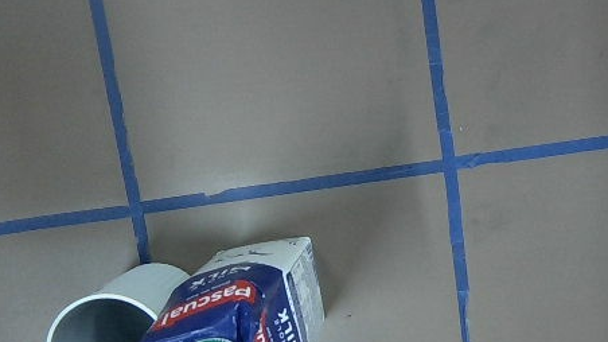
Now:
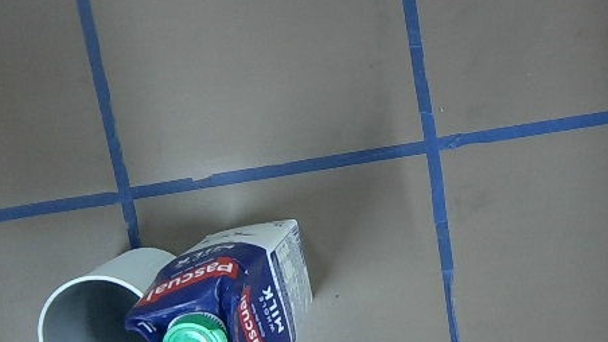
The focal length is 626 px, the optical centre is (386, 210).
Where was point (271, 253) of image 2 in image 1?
[286, 274]
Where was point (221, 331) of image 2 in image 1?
out of view
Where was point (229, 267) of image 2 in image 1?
[247, 291]
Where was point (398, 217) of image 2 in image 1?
[414, 236]
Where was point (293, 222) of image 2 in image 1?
[307, 240]
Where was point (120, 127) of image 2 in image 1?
[132, 140]
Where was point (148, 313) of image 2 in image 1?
[163, 338]
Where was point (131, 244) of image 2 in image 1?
[140, 259]
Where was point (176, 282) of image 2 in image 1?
[192, 305]
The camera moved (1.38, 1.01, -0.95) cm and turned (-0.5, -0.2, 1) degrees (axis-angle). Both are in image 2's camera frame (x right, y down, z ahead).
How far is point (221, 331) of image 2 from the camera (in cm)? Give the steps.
Match in image 1: out of view, so can't triangulate
Depth by eye: about 31.8 cm
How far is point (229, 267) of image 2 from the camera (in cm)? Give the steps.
Match in image 1: (247, 291)
Lens distortion: small
Corrected for the turn = (247, 291) rotated by (0.5, 0.2, -1) degrees = (251, 288)
Disparity in x = 251 - 229 = 22 px
Pixels from centre = 251 - 386 = -135 px
Depth = (focal length * move right - pixels from centre * move ahead) / disparity = (626 * 1.38 - (-135) * (-0.95)) / 22 = (863.88 - 128.25) / 22 = 735.63 / 22 = 33.4 cm
